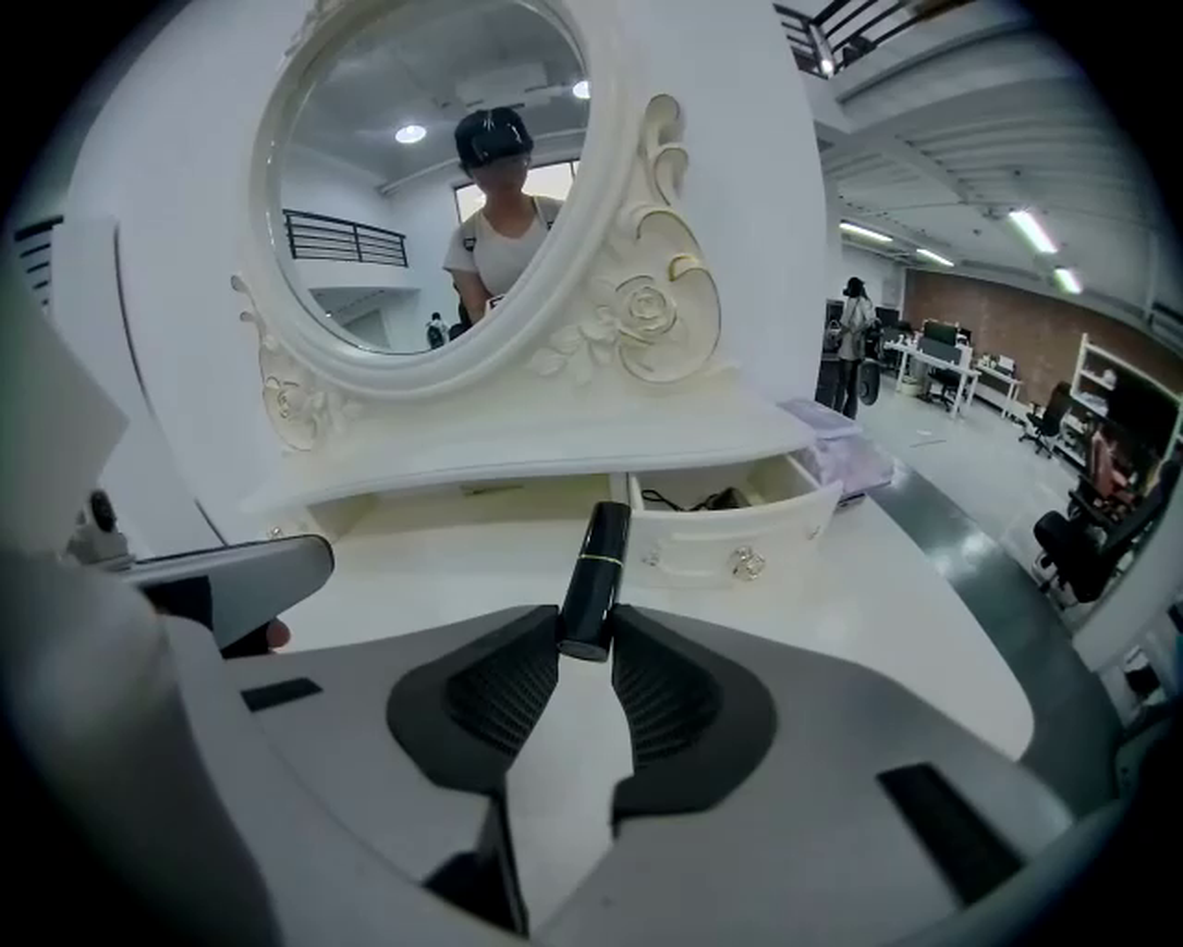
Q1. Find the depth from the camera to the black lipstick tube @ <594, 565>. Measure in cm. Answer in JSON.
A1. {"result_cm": 11.8}

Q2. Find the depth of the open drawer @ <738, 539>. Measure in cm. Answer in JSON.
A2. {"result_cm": 17.0}

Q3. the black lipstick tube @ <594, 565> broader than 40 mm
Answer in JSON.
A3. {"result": false}

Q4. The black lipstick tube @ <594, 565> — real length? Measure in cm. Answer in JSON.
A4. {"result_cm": 7.2}

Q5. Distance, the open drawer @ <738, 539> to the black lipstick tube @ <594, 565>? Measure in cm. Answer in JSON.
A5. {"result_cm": 11.0}

